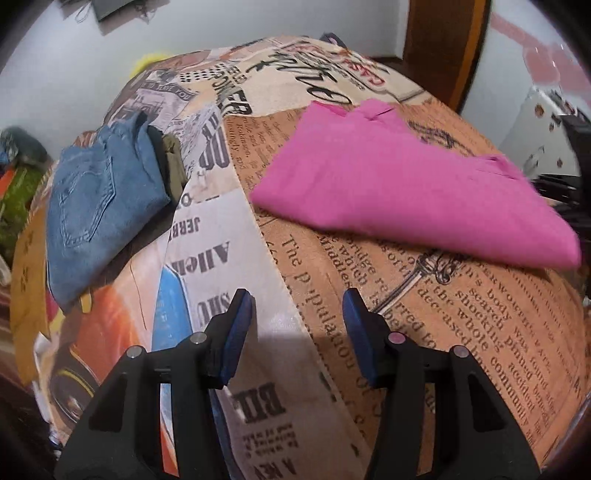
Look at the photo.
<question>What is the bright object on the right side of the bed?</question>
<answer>It is a folded pink garment.</answer>
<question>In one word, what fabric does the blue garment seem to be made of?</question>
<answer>Denim</answer>
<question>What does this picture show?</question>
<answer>Folded clothes lie on a bed covered with a print-patterned spread, with two black gripper jaws in the foreground.</answer>
<question>How far is the olive garment at <173, 163> from where the picture was taken? Use millimetres. A rough figure will do.</question>
<answer>about 261 millimetres</answer>
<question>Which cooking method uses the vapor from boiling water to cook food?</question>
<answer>Steaming</answer>
<question>does the spot at pixel <195, 220> exceed 90 millimetres in distance from the camera
(Y/N)</question>
<answer>Y</answer>
